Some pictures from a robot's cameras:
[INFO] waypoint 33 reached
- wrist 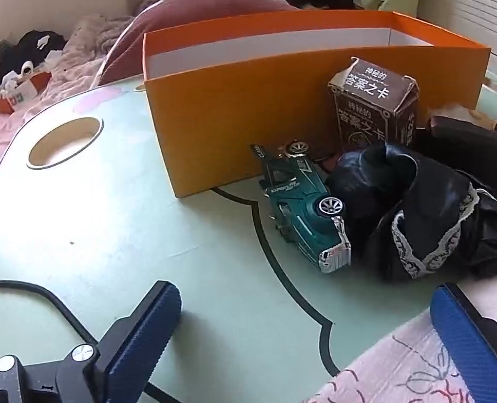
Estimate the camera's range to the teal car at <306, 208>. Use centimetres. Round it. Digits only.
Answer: 12
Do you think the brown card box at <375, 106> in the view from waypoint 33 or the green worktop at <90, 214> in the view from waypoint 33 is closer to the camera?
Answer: brown card box
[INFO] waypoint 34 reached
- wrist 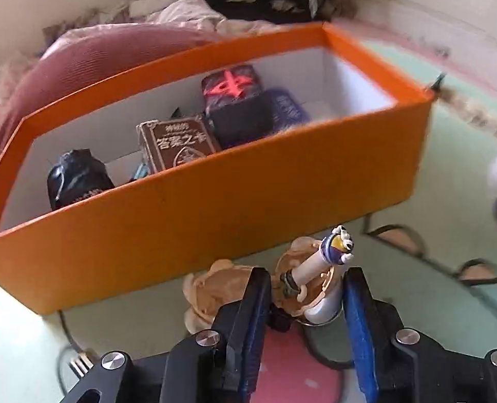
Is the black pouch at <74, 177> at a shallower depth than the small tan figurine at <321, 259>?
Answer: No
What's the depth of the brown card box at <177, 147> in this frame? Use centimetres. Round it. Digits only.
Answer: 17
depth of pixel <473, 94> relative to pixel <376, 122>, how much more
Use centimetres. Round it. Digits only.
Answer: 11
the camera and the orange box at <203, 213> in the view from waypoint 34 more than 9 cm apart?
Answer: Yes
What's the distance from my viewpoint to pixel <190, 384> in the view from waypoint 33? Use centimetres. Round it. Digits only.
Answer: 10
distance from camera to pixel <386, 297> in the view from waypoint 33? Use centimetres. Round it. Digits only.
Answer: 11
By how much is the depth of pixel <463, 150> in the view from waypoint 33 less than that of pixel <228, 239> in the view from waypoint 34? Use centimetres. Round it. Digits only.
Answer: 3
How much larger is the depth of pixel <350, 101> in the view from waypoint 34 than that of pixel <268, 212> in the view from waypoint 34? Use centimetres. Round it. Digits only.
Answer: 6
